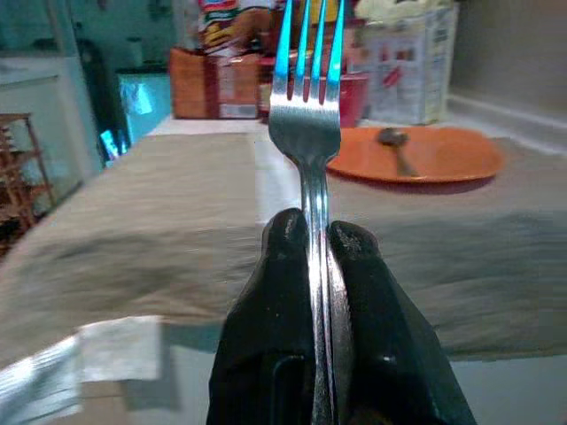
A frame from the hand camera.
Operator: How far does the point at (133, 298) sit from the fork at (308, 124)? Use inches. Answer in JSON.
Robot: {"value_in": 9.8}
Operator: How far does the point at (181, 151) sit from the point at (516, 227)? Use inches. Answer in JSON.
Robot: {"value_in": 15.0}
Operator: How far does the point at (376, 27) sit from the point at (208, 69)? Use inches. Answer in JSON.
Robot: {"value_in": 11.5}
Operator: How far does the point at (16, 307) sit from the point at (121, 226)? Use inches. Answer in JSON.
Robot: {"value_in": 3.7}
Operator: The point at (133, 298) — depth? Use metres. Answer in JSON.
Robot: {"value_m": 0.300}
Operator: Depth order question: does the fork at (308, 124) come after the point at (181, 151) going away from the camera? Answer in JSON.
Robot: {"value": false}
